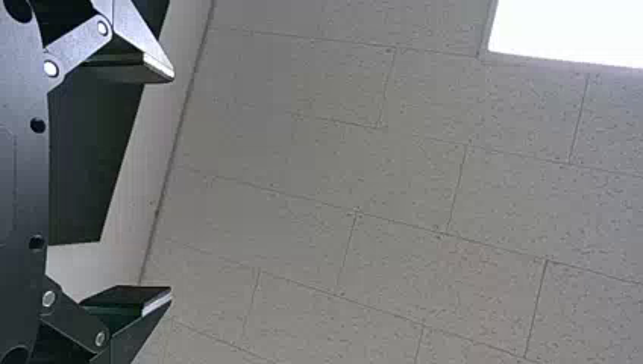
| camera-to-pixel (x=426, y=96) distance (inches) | 43.5 |
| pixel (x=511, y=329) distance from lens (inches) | 38.6 |
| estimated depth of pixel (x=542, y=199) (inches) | 39.0 |
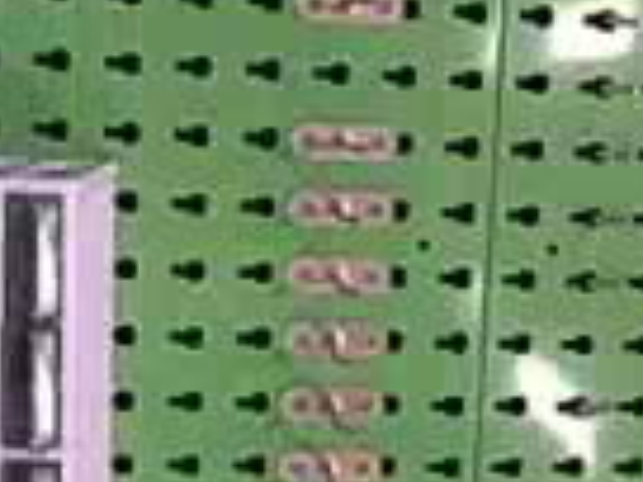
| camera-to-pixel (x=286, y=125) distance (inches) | 29.4 |
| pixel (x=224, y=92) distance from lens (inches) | 29.2 |
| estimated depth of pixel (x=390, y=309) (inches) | 30.4 |
